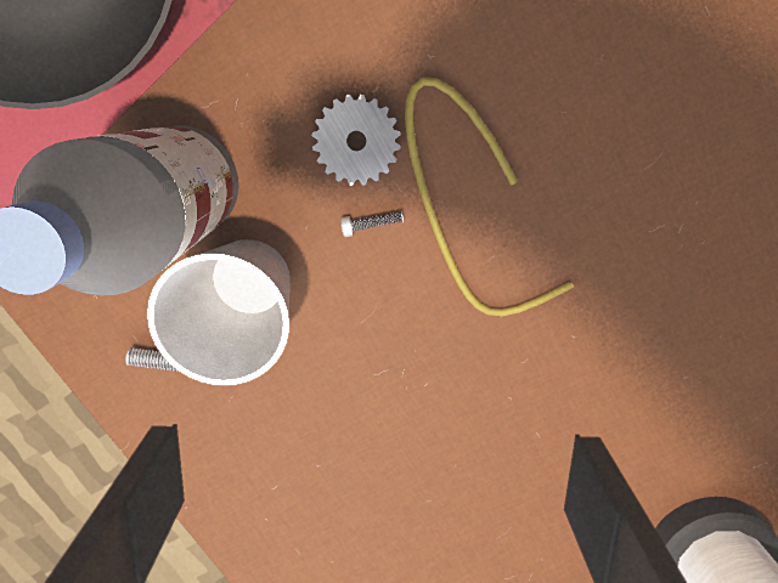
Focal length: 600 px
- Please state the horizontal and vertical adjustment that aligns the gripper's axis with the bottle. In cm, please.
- 10.2 centimeters left, then 2.3 centimeters up
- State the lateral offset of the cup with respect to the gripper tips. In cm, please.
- 10.1 centimeters left
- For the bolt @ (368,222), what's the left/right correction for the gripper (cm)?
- 0.9 centimeters left
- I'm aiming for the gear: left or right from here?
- Left
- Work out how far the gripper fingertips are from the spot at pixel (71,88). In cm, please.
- Approximately 30.3 centimeters
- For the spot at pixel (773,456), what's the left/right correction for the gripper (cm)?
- 27.9 centimeters right
